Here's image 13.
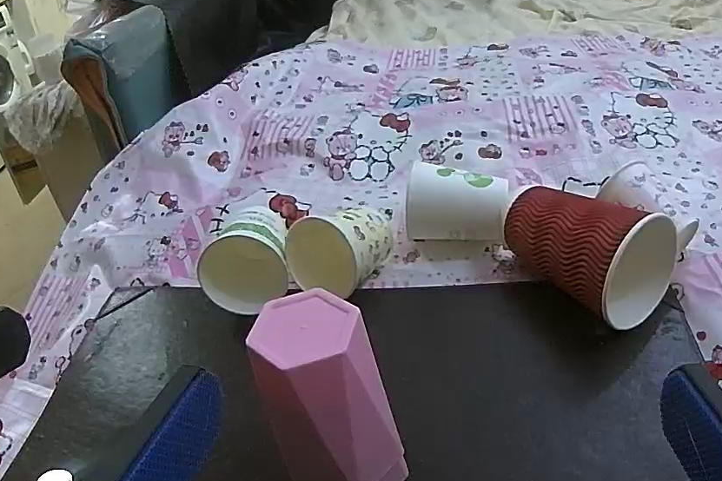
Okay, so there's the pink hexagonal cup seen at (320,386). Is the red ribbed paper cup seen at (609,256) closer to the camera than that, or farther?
Farther.
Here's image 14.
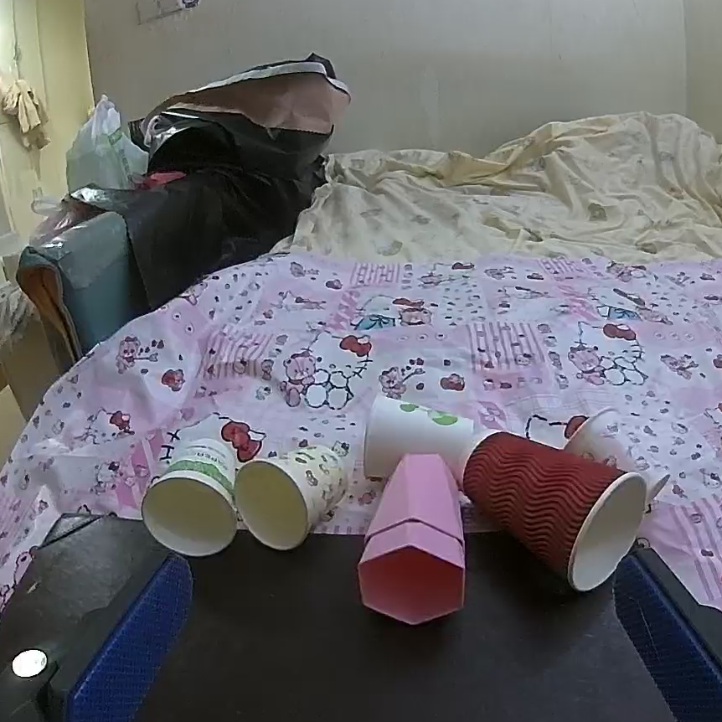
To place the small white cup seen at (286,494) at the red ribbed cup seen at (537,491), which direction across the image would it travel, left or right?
Right.
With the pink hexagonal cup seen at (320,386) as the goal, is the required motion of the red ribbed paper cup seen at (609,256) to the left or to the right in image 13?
Left.
